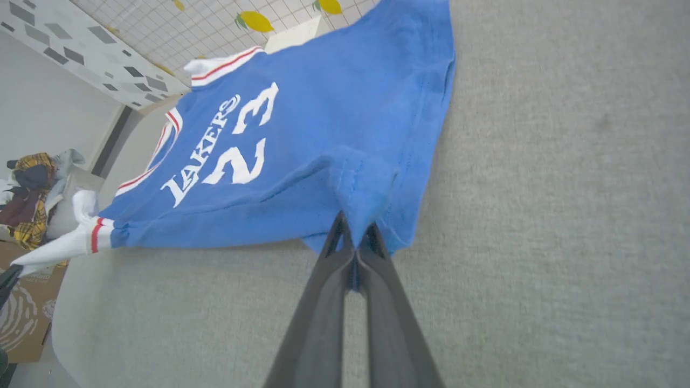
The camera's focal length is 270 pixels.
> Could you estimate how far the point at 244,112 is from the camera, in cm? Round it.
32 centimetres from the camera.
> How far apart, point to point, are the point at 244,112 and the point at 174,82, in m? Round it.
About 1.18 metres apart.
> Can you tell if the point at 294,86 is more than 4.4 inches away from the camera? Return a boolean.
true
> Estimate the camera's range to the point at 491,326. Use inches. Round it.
I'd estimate 5 inches.
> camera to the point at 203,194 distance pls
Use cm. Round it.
Its depth is about 27 centimetres.
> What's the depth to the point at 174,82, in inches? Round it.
Roughly 48 inches from the viewpoint.
